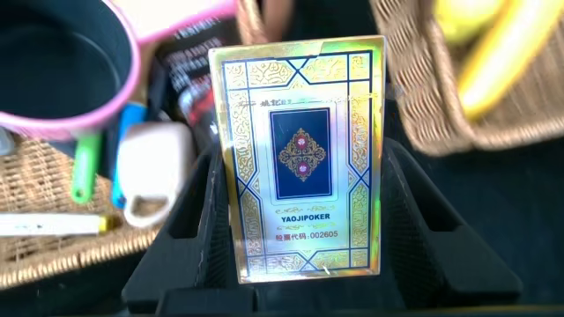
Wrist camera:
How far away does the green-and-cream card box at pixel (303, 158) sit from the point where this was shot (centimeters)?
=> roughly 10.0 cm
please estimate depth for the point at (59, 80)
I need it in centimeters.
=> roughly 19.3 cm
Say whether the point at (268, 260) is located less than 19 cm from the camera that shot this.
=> yep
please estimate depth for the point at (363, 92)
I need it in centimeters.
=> roughly 9.2 cm
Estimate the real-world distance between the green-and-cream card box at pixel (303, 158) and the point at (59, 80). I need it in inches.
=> roughly 7.5 in
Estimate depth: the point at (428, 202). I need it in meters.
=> roughly 0.084 m
